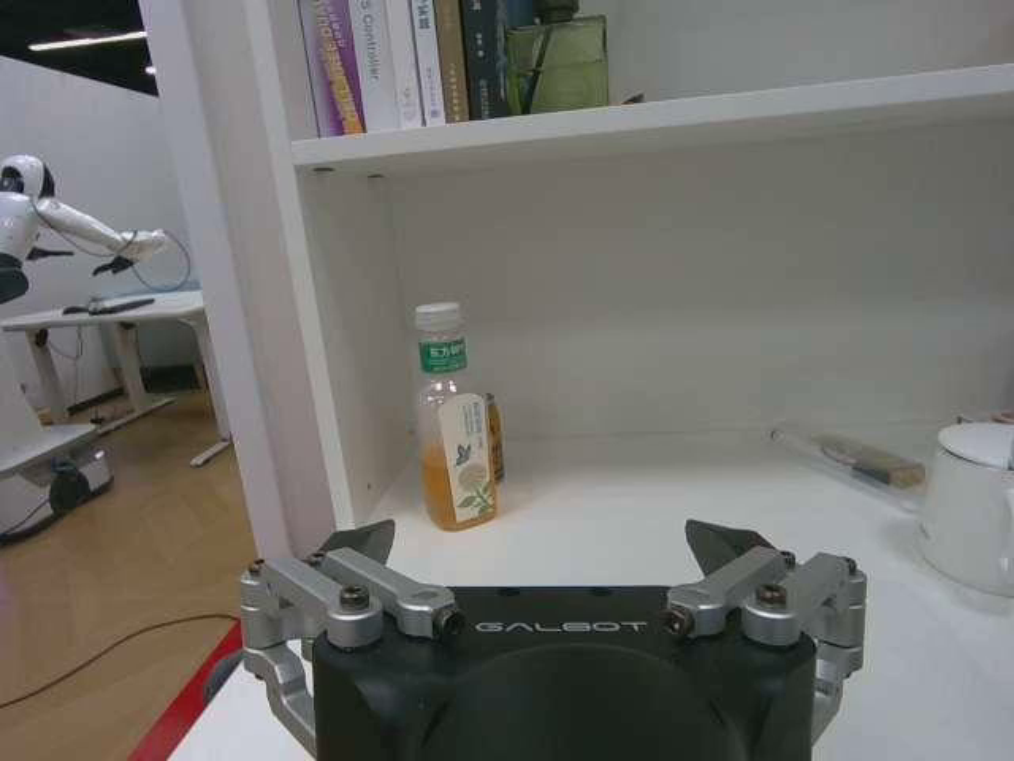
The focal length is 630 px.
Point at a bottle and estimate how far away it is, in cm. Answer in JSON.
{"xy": [460, 490], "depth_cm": 56.1}
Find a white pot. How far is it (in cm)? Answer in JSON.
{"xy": [967, 519], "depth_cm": 42.2}
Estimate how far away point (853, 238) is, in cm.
67.8
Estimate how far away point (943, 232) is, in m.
0.665
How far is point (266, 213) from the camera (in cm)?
75.7
